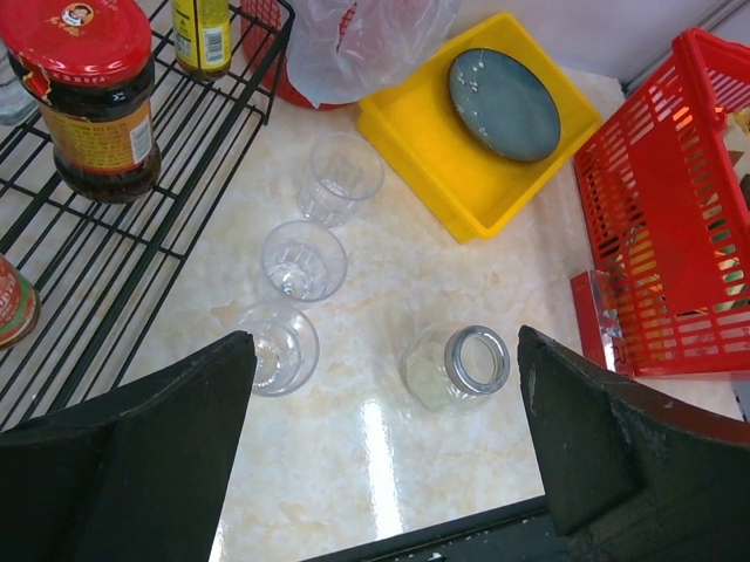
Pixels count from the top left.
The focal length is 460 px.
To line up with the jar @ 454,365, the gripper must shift right.
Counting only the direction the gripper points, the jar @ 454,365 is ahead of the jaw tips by 141 mm.
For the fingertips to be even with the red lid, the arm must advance 149 mm.
